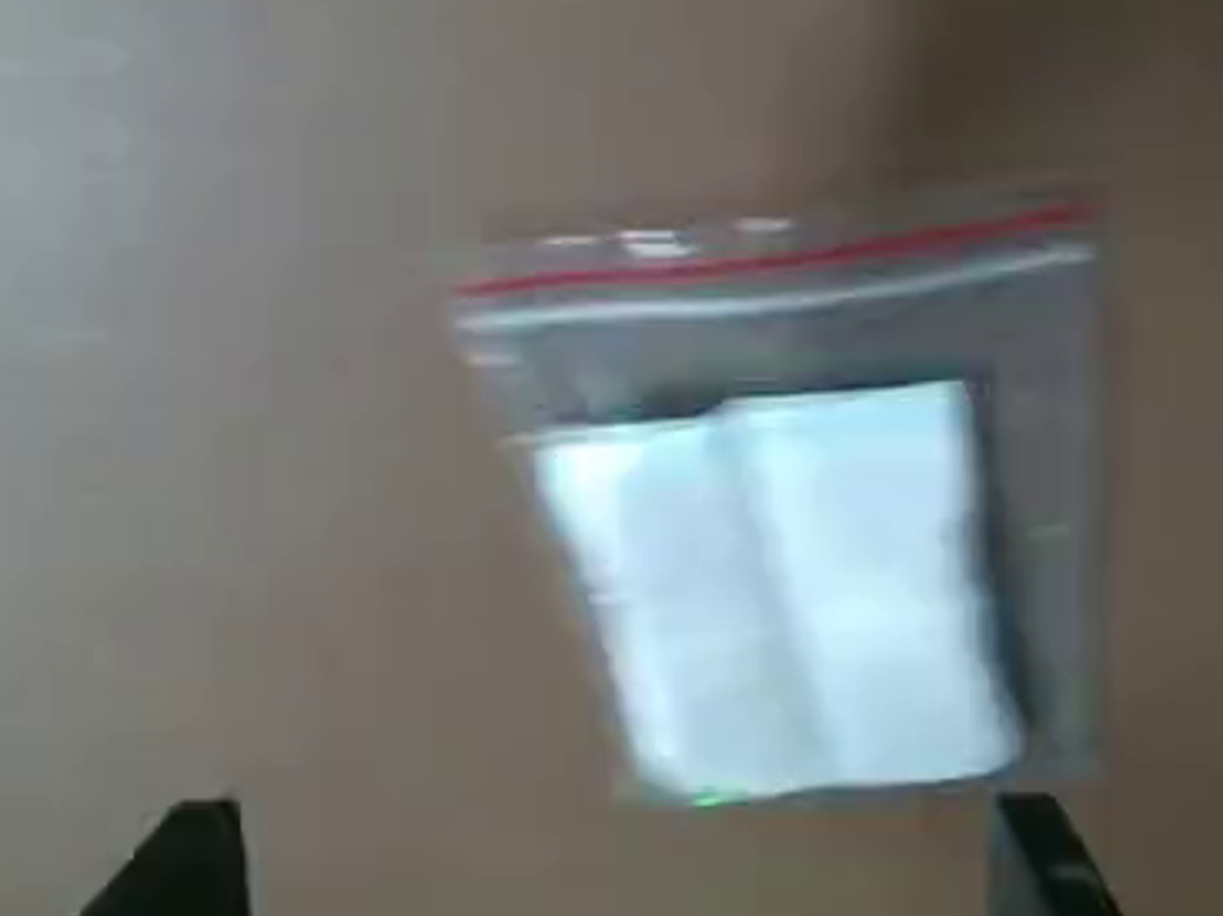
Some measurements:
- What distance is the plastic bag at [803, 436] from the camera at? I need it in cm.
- 20cm.
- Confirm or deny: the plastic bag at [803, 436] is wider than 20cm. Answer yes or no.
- No.
